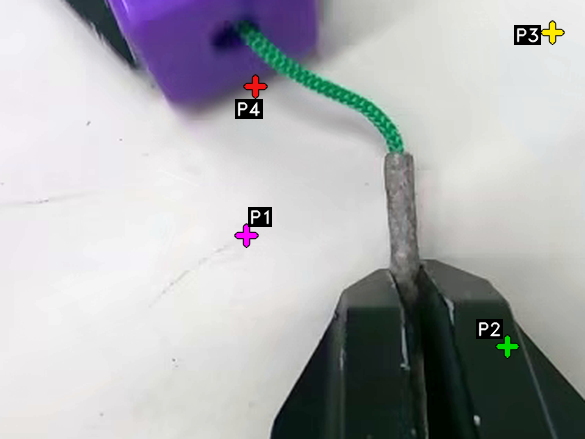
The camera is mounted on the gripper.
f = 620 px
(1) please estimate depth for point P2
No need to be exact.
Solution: 7 centimeters
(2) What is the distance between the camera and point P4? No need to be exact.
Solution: 11 centimeters
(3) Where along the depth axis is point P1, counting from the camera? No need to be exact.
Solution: 10 centimeters
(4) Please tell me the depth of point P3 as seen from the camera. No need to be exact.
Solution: 11 centimeters
